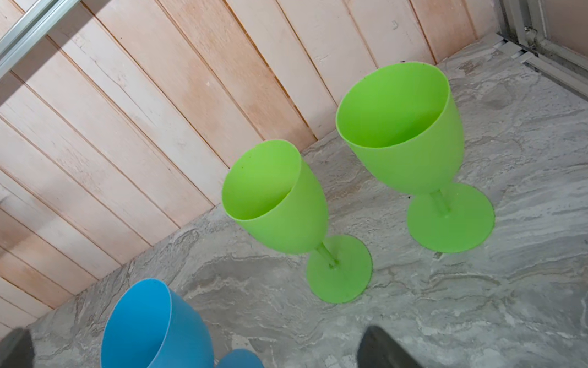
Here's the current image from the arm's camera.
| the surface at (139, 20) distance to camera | 42.1 cm. |
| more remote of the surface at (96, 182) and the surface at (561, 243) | The surface at (96, 182). |
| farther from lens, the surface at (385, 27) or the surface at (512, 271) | The surface at (385, 27). |
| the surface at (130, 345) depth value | 34.1 cm. |
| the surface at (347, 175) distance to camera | 51.8 cm. |
